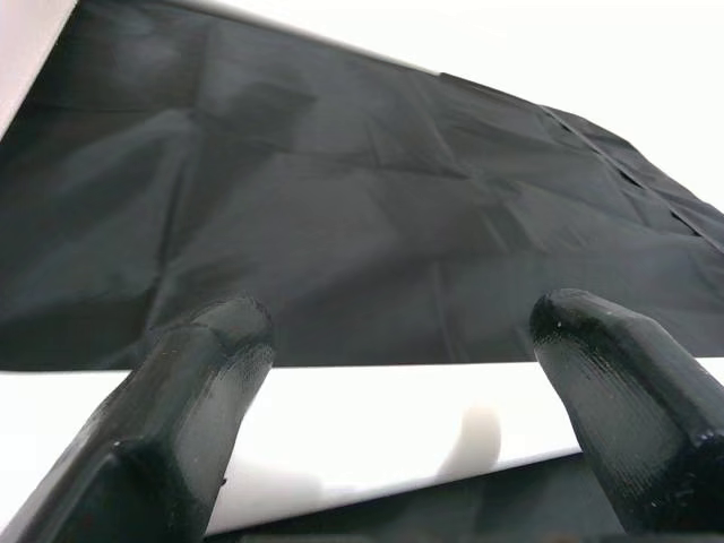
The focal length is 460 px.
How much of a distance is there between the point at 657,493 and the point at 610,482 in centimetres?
1.0

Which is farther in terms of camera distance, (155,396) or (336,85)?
(336,85)

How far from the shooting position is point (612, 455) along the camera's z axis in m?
0.074

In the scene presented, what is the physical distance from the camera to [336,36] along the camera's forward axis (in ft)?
1.749

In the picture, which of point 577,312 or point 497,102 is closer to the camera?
point 577,312

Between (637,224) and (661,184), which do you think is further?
(661,184)

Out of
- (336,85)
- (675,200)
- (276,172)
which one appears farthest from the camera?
(675,200)

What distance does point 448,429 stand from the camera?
139 mm

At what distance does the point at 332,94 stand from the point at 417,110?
85mm

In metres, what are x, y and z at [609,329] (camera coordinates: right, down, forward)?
(0.041, 0.010, 0.076)

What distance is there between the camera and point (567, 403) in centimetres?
9.0

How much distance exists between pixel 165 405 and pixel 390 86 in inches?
16.66

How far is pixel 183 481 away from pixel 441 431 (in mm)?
90

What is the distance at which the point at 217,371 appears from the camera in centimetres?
7.3

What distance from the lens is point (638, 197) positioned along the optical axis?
468 mm

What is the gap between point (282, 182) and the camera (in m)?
0.260

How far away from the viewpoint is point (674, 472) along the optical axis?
0.062 meters

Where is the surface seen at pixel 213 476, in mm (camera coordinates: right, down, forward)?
(-25, 34, 75)

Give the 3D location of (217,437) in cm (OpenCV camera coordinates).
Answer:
(-2.4, 2.7, 7.5)

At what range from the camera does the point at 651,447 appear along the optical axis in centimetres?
6.6

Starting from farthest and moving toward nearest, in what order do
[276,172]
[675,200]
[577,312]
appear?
[675,200], [276,172], [577,312]

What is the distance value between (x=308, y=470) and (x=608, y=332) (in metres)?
0.080
